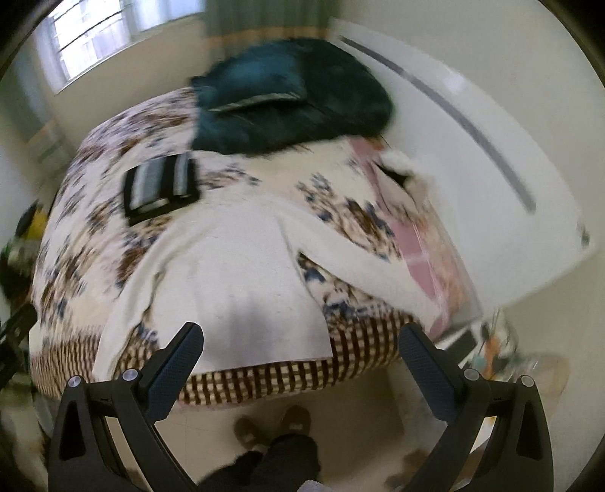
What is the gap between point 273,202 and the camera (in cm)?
70.0

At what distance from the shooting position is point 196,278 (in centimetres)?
57.5

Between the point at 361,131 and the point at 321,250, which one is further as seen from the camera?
the point at 361,131

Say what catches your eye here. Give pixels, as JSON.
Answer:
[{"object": "white wall", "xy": [491, 151]}]

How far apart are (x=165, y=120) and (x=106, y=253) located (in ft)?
2.62

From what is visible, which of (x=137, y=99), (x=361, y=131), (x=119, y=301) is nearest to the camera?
(x=119, y=301)

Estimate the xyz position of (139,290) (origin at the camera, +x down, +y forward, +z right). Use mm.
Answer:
(98, 544, -456)

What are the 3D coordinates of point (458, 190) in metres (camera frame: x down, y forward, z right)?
(-0.227, 0.647, 0.546)

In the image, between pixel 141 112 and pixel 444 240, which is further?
pixel 141 112

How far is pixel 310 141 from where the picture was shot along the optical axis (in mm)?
858

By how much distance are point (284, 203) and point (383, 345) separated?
48.8 cm

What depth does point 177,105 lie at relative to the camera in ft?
3.32

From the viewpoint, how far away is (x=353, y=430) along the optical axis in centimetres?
81.8

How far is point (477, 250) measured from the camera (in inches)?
23.97

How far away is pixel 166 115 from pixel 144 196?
72.5 centimetres

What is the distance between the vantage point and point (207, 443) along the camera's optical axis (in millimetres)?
748

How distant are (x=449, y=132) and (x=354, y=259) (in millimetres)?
588

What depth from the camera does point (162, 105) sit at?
1.04 m
